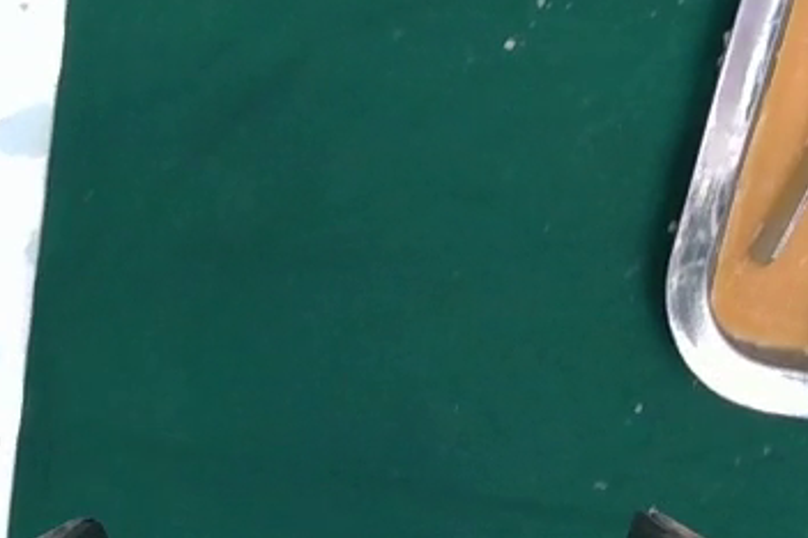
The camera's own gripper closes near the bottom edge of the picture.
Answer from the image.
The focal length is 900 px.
Gripper needs to go left or right to reach the tray at (758, 327)? Reply in plain English. Answer: The tray at (758, 327) lies to the gripper's right.
Along the line the hand is pointing, how far ahead of the fingertips does the tray at (758, 327) lie? Reply in plain English. Answer: In the gripper's forward direction, the gap from the tips to the tray at (758, 327) measures 99 millimetres.
What is the lateral distance, with direction, from the gripper tips to the green cloth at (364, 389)? Reply in plain English. Answer: Taken left-right from the claw, the green cloth is located 6 millimetres to the left.
How far must the end effector move forward until its tips are level with the green cloth? Reply in plain English. Answer: Moving straight along its axis, the tool tip reaches the level of the green cloth after 86 millimetres.
